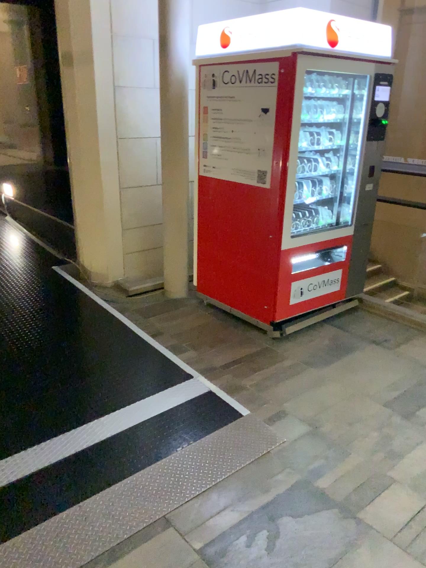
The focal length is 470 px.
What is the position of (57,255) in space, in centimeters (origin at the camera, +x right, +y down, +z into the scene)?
(-146, -21, 446)

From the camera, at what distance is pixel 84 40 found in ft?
11.5

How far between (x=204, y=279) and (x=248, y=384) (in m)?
1.19

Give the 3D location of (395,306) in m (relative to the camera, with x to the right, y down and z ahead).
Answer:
(1.51, 0.23, 3.89)

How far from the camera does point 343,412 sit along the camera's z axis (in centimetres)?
252

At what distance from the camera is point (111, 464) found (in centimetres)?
210

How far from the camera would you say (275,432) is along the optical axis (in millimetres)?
2355

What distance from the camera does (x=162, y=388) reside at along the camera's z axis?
2645 mm

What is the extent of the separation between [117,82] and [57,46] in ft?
1.65

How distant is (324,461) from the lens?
7.12ft

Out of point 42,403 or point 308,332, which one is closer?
point 42,403

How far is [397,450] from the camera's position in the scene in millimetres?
2238

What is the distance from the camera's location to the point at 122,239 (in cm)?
417

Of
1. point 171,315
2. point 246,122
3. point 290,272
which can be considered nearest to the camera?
point 246,122

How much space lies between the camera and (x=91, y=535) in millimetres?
1769

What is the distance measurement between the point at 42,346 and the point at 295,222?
1.87 meters

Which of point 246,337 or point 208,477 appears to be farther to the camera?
point 246,337

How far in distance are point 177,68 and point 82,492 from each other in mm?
2903

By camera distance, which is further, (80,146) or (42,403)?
(80,146)

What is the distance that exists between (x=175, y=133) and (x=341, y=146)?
1570mm

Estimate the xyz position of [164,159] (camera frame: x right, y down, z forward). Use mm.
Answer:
(-390, -961, 3836)

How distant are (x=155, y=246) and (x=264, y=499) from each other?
9.43ft

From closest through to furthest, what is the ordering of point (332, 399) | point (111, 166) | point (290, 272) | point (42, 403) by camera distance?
point (42, 403), point (332, 399), point (290, 272), point (111, 166)
